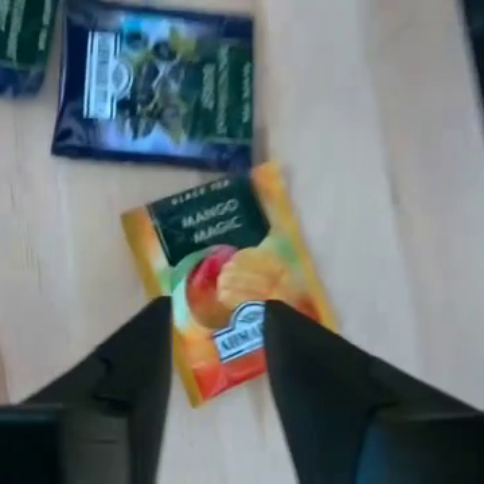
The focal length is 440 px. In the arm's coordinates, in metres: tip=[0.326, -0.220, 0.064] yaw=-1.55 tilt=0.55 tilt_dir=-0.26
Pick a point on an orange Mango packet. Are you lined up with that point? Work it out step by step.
Orange Mango packet: at (223, 274)
Where the gripper would land: (193, 322)
Offset right in the picture ≈ 0.010 m
Offset up in the picture ≈ 0.018 m
Picture right, in the arm's axes = (cos(yaw), sin(yaw)) = (cos(-1.55), sin(-1.55)) = (0.021, -1.000)
Picture up, in the arm's axes = (-sin(yaw), cos(yaw)) = (1.000, 0.021)
Move = offset right × picture right + offset up × picture up = 0.010 × (0.021, -1.000) + 0.018 × (1.000, 0.021) = (0.018, -0.010) m
Goal = tip + move = (0.326, -0.220) + (0.018, -0.010) = (0.344, -0.230) m
Length of the move = √(0.018² + (-0.010)²) = 0.021 m
Lined up (within 0.02 m)? 0.021 ≥ 0.02, so no
